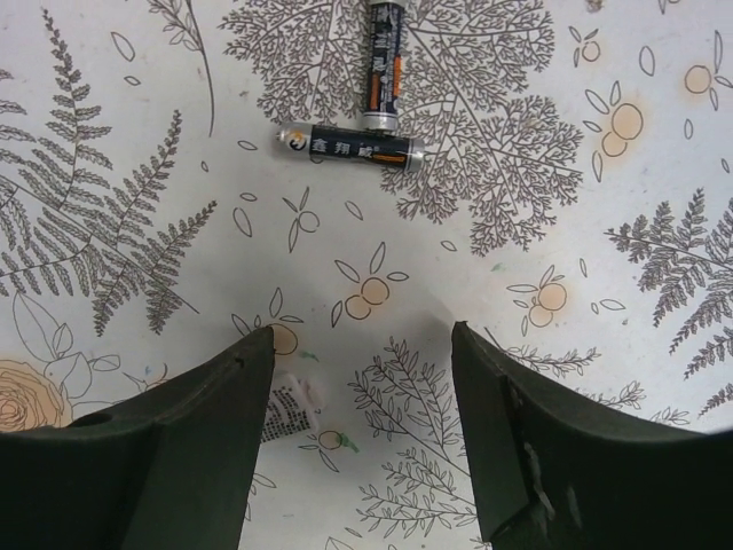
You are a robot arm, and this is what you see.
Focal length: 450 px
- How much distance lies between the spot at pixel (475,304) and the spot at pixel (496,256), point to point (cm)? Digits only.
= 1.8
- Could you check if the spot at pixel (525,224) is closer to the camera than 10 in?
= yes
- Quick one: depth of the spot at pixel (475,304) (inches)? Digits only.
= 6.0
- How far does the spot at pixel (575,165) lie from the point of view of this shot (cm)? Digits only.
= 14.3
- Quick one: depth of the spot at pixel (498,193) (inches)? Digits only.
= 5.7
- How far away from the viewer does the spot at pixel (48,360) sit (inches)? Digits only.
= 6.0
